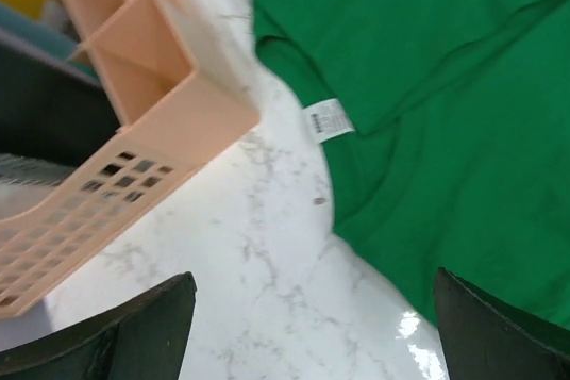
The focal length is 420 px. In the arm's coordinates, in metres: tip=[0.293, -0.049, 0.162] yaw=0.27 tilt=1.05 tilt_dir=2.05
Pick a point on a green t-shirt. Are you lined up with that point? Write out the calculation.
Green t-shirt: at (493, 165)
Spot straight below the gripper: (391, 285)
Offset right in the image ≈ 0.072 m
Offset up in the image ≈ 0.077 m
Image right, in the arm's axes = (cos(yaw), sin(yaw)) = (cos(0.27), sin(0.27)) = (0.964, 0.267)
Image up, in the arm's axes = (-sin(yaw), cos(yaw)) = (-0.267, 0.964)
Move = offset right * image right + offset up * image up = 0.072 * (0.964, 0.267) + 0.077 * (-0.267, 0.964) = (0.049, 0.093) m
New position = tip + move = (0.293, -0.049) + (0.049, 0.093) = (0.342, 0.044) m
Distance to move = sqrt(0.049^2 + 0.093^2) = 0.105 m
Lined up (within 0.02 m)? 0.105 >= 0.02, so no
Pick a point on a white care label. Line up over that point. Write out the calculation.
White care label: at (328, 119)
Spot straight below the gripper: (391, 285)
Offset right in the image ≈ -0.041 m
Offset up in the image ≈ 0.123 m
Image right, in the arm's axes = (cos(yaw), sin(yaw)) = (cos(0.27), sin(0.27)) = (0.964, 0.267)
Image up, in the arm's axes = (-sin(yaw), cos(yaw)) = (-0.267, 0.964)
Move = offset right * image right + offset up * image up = -0.041 * (0.964, 0.267) + 0.123 * (-0.267, 0.964) = (-0.072, 0.108) m
New position = tip + move = (0.293, -0.049) + (-0.072, 0.108) = (0.221, 0.059) m
Distance to move = sqrt((-0.072)^2 + 0.108^2) = 0.130 m
Lined up before the move (within 0.02 m)? 0.130 >= 0.02, so no
